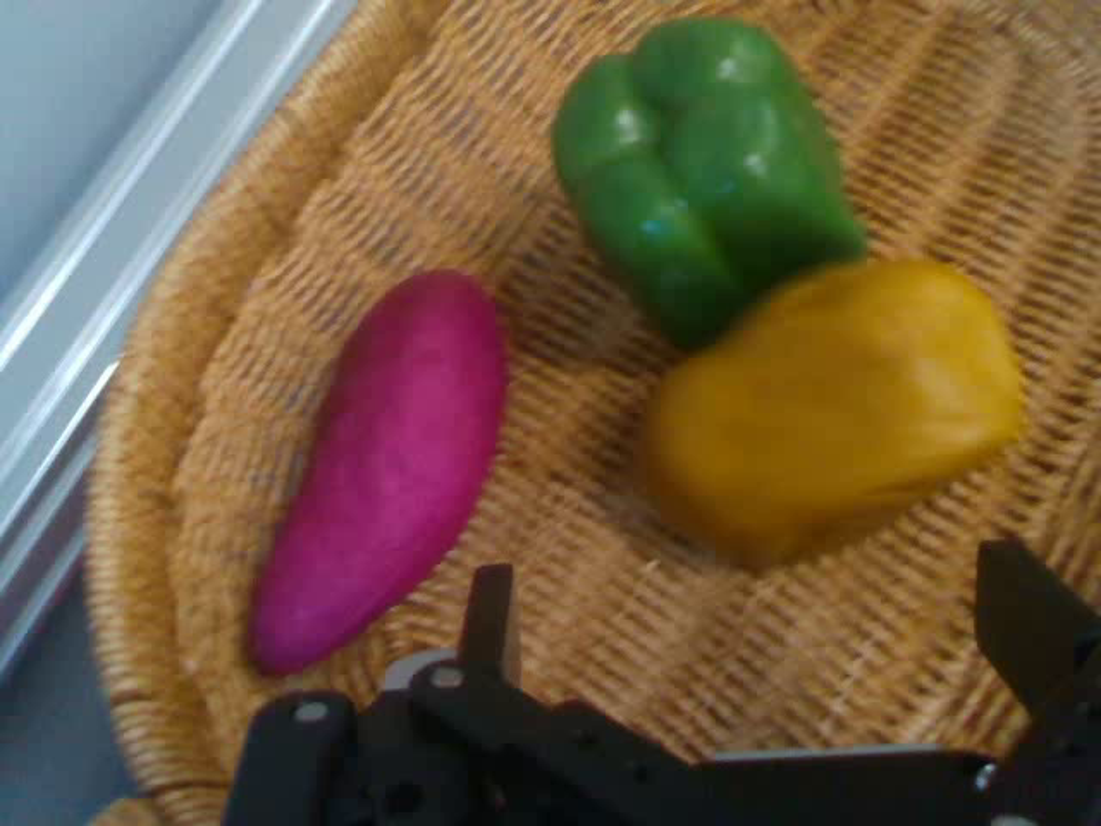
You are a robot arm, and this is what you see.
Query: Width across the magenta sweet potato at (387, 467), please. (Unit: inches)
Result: approx. 1.7 in
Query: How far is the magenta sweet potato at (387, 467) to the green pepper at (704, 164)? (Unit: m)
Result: approx. 0.102 m
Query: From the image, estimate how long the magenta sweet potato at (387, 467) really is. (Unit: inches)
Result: approx. 4.1 in
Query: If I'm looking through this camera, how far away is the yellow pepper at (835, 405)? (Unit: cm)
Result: approx. 23.2 cm
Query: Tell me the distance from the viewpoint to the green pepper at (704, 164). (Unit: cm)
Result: approx. 23.3 cm
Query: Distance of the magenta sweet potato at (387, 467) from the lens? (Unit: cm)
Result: approx. 25.0 cm
